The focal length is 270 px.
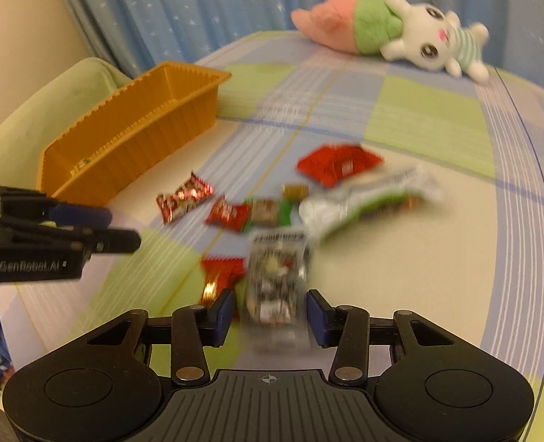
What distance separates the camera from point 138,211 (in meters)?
0.26

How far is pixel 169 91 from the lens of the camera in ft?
1.33

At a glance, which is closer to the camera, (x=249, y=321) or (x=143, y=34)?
(x=249, y=321)

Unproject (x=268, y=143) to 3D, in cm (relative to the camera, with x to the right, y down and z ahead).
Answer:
(-0.4, -8.4, 28.6)

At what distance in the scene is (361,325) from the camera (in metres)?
0.08

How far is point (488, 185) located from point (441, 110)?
13.0 cm

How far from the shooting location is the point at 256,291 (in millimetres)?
140

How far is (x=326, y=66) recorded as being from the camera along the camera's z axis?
1.270 feet

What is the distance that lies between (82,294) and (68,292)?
1.06 inches

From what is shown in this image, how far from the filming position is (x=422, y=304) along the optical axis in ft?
0.51

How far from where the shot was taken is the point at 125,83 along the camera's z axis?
3.468 feet

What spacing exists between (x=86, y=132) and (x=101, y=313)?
316mm

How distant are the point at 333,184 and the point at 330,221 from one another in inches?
1.76

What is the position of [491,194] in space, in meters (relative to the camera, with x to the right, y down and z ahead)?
(0.205, -0.027, 0.190)

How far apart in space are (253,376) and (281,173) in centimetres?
21.4

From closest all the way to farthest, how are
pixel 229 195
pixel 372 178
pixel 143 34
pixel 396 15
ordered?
pixel 372 178
pixel 229 195
pixel 396 15
pixel 143 34

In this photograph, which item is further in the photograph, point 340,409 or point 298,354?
point 298,354

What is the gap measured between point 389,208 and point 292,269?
0.11m

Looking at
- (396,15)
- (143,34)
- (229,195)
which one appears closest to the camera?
(229,195)

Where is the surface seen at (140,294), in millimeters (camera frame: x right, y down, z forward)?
(-110, 61, 202)

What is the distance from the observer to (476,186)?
0.20 metres

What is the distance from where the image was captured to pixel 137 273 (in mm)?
216
